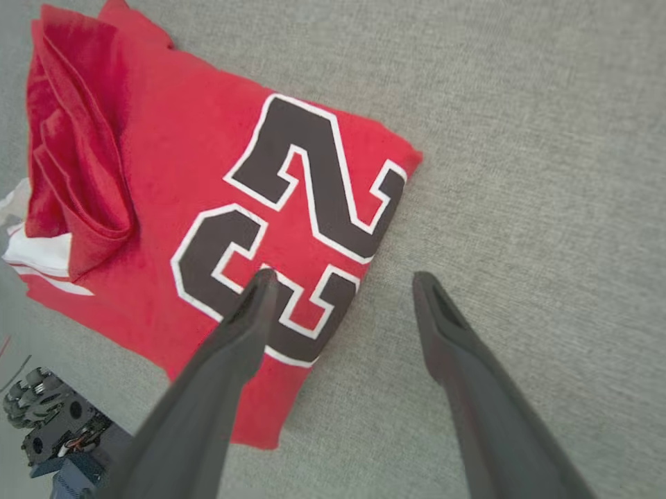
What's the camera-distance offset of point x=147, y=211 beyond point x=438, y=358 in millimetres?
73
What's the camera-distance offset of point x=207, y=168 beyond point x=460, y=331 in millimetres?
66
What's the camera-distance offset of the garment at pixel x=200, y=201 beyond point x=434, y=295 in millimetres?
52
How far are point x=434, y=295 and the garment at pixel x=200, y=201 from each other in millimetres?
106
